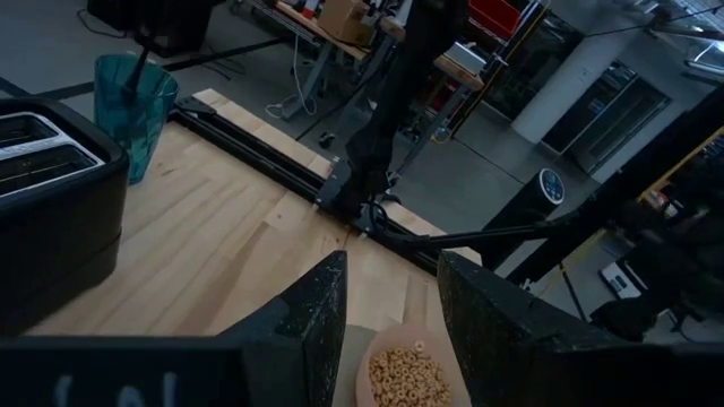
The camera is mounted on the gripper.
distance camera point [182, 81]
97.6in
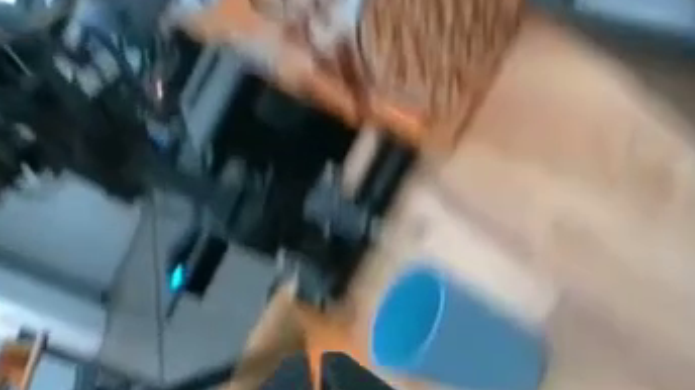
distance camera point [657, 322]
16.1in
